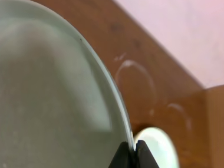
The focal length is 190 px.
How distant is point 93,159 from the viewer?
100mm

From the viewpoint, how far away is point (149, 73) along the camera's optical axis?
21.39 inches

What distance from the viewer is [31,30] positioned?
0.111 metres

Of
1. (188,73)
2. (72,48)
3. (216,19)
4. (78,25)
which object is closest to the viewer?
(72,48)

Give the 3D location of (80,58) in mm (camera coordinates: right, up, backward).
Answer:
(-16, 13, -103)

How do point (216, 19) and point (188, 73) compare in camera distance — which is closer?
point (216, 19)

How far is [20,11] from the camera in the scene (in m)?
0.113

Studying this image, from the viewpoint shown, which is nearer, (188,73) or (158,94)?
(158,94)

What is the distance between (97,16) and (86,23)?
4.6 cm

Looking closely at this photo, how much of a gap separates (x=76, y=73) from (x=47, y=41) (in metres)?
0.025

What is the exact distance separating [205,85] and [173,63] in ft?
0.787

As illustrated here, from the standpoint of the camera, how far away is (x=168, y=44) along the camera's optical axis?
63.5 cm

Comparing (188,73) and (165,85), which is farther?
(188,73)

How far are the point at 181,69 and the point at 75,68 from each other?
2.181 ft

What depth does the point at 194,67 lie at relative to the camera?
716 millimetres

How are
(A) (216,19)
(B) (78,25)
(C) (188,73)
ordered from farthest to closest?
1. (C) (188,73)
2. (A) (216,19)
3. (B) (78,25)

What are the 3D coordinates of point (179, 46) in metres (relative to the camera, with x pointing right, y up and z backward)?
(0.229, 0.127, -0.639)

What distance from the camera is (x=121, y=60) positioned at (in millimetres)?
472

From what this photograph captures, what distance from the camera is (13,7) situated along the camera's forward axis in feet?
0.375

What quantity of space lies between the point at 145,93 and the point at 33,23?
1.377 ft

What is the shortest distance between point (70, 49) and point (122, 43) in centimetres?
40.2

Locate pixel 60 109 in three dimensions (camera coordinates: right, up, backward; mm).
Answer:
(-27, -14, -105)

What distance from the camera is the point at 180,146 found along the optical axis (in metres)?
0.551
